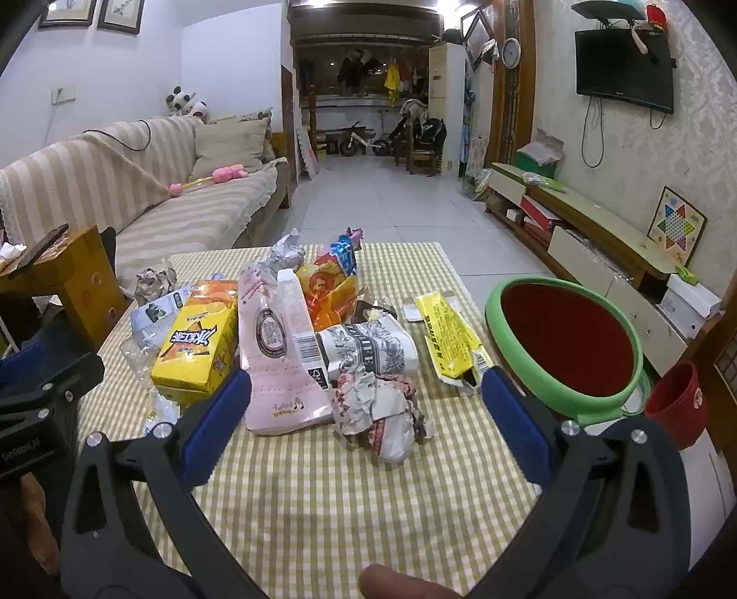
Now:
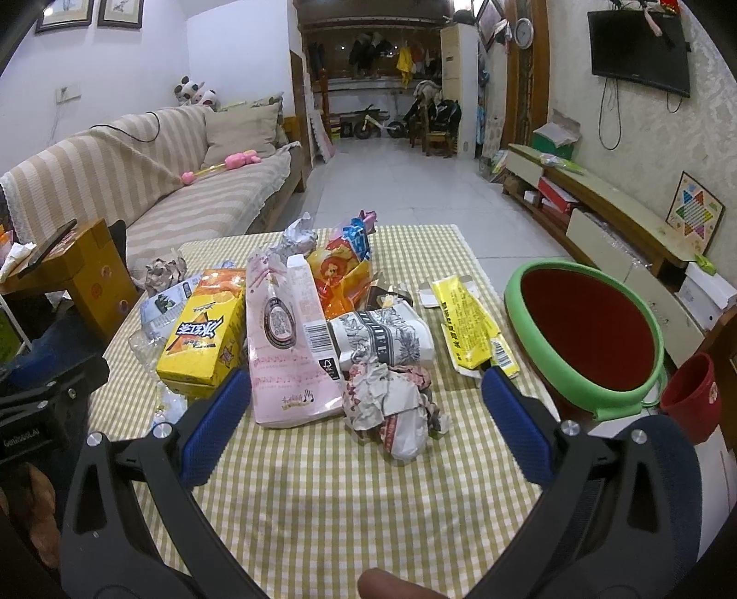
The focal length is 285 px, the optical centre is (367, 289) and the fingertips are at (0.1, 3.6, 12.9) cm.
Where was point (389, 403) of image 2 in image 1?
[377, 409]
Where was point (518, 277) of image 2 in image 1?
[499, 292]
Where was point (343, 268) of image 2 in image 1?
[330, 282]
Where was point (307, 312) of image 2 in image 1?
[296, 323]
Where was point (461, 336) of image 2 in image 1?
[444, 347]
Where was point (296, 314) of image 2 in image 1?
[286, 326]
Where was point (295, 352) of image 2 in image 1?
[285, 361]
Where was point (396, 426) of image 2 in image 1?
[384, 431]
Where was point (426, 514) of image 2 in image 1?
[415, 516]
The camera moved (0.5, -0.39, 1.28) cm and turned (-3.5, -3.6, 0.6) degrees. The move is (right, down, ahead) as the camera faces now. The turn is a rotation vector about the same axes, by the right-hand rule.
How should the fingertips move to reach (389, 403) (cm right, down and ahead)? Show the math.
Match in image 1: (377, 409)
Lens distortion: small
Corrected for the turn = (377, 409) rotated by (3.5, 3.6, -0.6) degrees = (396, 389)
Disparity in y = 389 − 403 = -14 px
Pixels from centre = 389 − 289 = 100 px
Depth = (focal length × move down − pixels from centre × move ahead) ÷ disparity = (285 × (-0.39) − 100 × 1.28) ÷ (-14) = (-111.15 − 128) ÷ (-14) = -239.15 ÷ (-14) = 17.1 cm
Right of the camera ≈ 1.4 cm
Down from the camera ≈ 7.3 cm
Offset = (right, down, depth) − fingertips = (1.4, 7.3, 17.1) − (0.1, 3.6, 12.9) = (1.3, 3.7, 4.2) cm
Between the fingers? no
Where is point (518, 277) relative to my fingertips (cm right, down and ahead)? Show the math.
Match in image 1: (499, 292)
Lens distortion: too large to triangulate
Depth by eye ≈ 30.8 cm
Right of the camera ≈ 18.2 cm
Down from the camera ≈ -1.5 cm
Offset = (right, down, depth) − fingertips = (18.2, -1.5, 30.8) − (0.1, 3.6, 12.9) = (18.1, -5.1, 17.9) cm
Between the fingers? no
